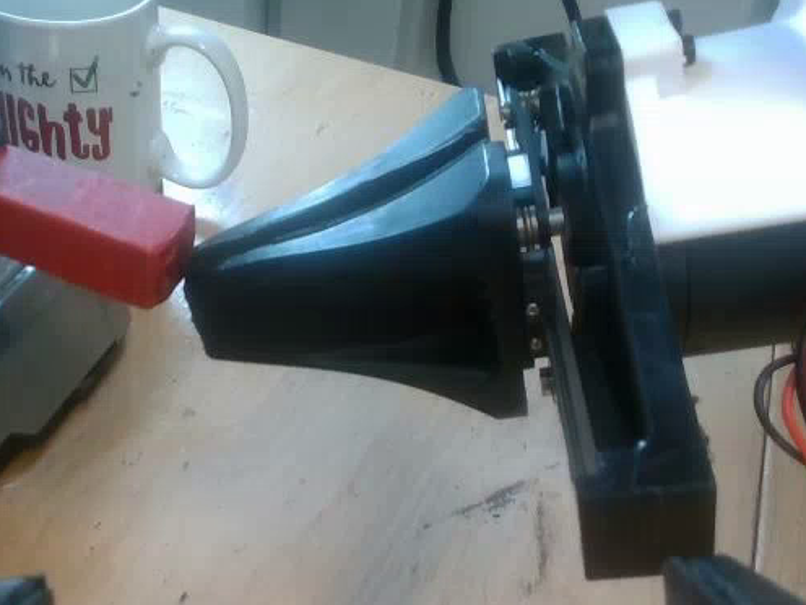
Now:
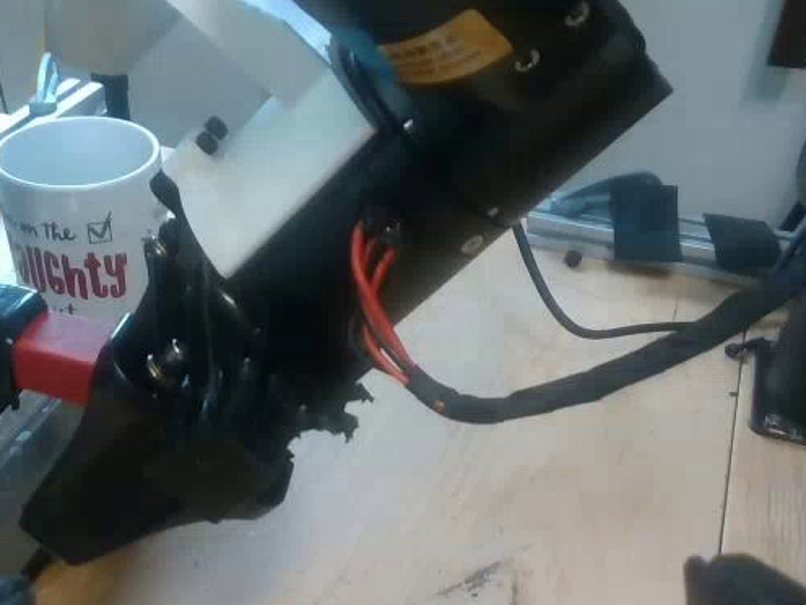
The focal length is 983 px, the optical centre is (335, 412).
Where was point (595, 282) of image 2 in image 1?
hidden
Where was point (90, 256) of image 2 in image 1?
[71, 107]
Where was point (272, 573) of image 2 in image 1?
[271, 480]
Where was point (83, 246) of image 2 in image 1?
[64, 95]
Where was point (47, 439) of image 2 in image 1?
[21, 312]
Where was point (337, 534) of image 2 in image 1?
[343, 441]
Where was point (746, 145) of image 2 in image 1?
hidden
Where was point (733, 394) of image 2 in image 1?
hidden
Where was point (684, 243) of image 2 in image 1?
hidden
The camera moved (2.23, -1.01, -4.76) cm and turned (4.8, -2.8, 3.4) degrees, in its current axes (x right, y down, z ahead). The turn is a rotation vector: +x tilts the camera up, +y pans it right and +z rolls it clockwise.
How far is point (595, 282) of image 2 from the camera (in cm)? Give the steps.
Same point in image 1: hidden, so can't triangulate
Depth by eye ≈ 57.5 cm
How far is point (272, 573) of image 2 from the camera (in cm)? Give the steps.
Same point in image 1: (271, 480)
Lens distortion: small
With the camera's turn undone = (271, 480) rotated by (-4.8, 2.8, -3.4) degrees = (325, 565)
Shift in x = 325 - 272 = 53 px
Pixels from centre = 325 - 335 = -10 px
Depth = (focal length · move right - pixels from centre · move ahead) / shift = (983 · 2.23 - (-10) · (-4.76)) / 53 = (2192.09 - 47.6) / 53 = 2144.49 / 53 = 40.5 cm
